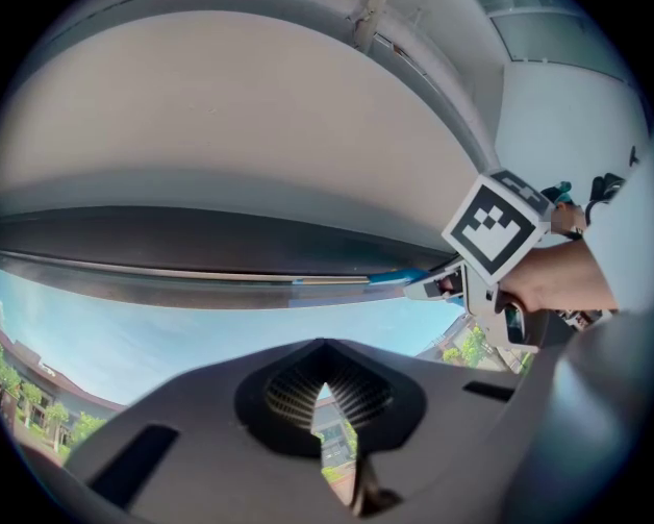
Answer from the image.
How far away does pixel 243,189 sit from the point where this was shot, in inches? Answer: Roughly 7.2 in.
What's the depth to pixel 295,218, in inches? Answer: Depth: 9.2 in.
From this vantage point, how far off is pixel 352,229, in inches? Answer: The depth is 11.3 in.
